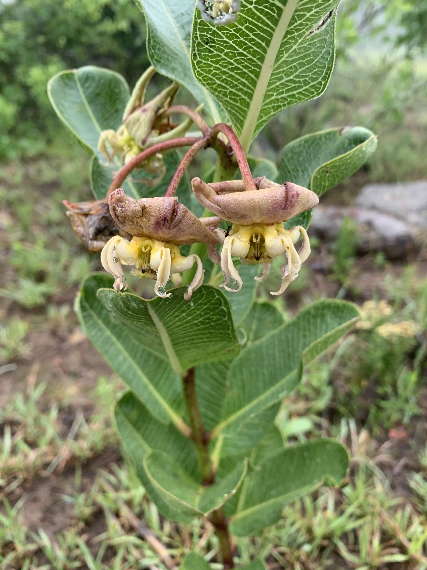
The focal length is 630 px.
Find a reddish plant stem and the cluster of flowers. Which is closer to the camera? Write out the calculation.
Reddish plant stem: at (206, 463), depth ≈ 34.9 cm
Cluster of flowers: at (173, 221), depth ≈ 22.2 cm
Compare the depths: 22.2 < 34.9
Closer: cluster of flowers
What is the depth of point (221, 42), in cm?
23.0
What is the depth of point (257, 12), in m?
0.222
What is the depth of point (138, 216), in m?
0.223
